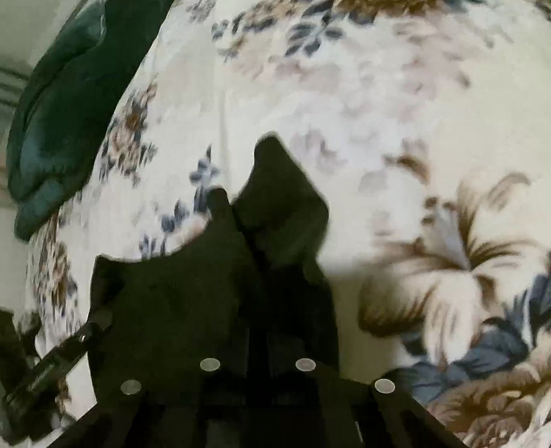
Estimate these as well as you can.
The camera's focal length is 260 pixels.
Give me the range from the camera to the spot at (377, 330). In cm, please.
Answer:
Approximately 14.5 cm.
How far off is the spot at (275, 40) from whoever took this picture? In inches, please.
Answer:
Approximately 10.3 in.
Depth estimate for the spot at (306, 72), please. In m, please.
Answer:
Approximately 0.224 m.
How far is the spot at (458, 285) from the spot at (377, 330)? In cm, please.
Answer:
Approximately 6.0 cm.
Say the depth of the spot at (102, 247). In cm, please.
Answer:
Approximately 34.3 cm.
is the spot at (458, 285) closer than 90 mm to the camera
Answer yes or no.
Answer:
No.
